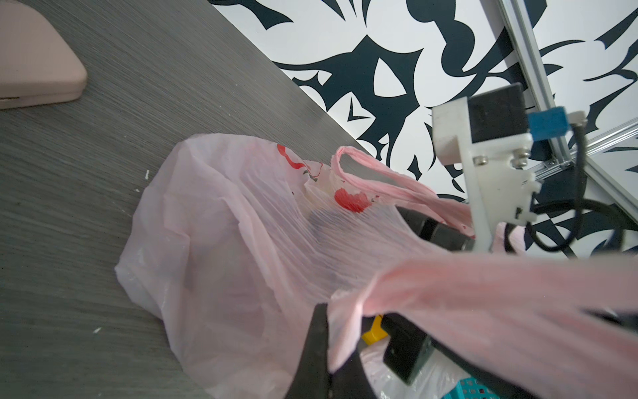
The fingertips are 5.9 inches off the table.
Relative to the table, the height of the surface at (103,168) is 0.0 inches.
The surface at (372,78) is 4.9 inches above the table.
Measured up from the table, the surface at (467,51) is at 12.3 inches.
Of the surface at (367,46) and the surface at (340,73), the surface at (340,73) is lower.
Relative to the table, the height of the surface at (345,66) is 3.8 inches.
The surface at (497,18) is 15.0 inches above the table.
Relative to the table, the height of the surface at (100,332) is 0.0 inches.
